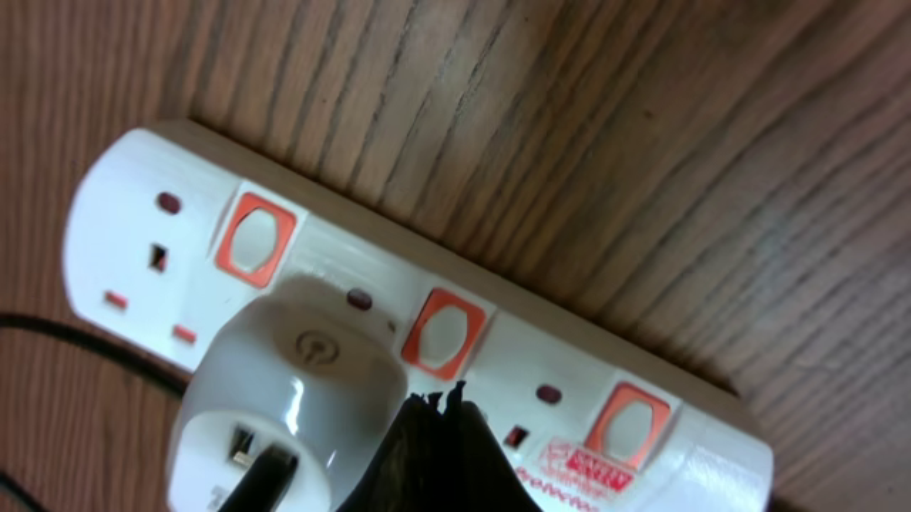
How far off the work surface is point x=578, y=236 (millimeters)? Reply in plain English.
It's 0 millimeters up.

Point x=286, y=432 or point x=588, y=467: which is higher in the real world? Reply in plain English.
It's point x=286, y=432.

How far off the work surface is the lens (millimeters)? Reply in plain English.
It's 122 millimeters up.

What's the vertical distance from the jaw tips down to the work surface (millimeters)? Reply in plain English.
The drop is 51 millimeters.

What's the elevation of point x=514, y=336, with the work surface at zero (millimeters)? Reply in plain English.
Its height is 21 millimeters.

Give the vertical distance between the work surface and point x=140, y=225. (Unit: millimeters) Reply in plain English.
Its height is 26 millimeters.

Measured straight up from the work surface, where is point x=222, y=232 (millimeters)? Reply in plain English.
Its height is 24 millimeters.

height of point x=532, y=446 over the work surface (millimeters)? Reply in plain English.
It's 27 millimeters up.

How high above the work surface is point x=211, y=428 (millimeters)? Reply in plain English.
Its height is 60 millimeters.

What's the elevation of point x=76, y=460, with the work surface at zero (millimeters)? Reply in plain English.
Its height is 0 millimeters.

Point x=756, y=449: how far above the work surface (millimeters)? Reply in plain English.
It's 20 millimeters up.

